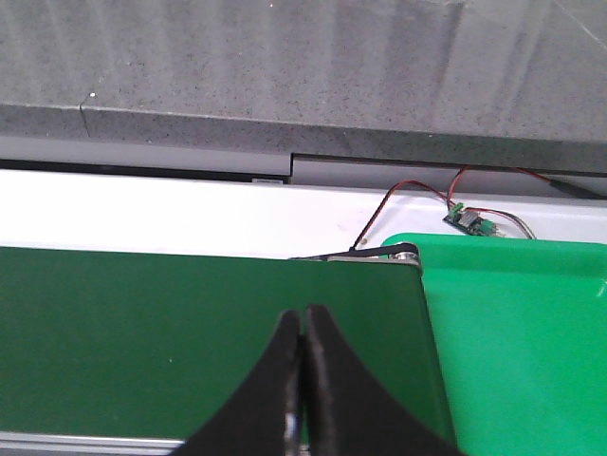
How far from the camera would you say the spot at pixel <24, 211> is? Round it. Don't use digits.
twenty inches
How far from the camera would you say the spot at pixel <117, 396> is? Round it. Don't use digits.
twelve inches
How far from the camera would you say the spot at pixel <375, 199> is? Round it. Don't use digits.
twenty-two inches
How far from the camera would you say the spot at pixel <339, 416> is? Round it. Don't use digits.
three inches
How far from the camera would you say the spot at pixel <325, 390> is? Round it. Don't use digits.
three inches
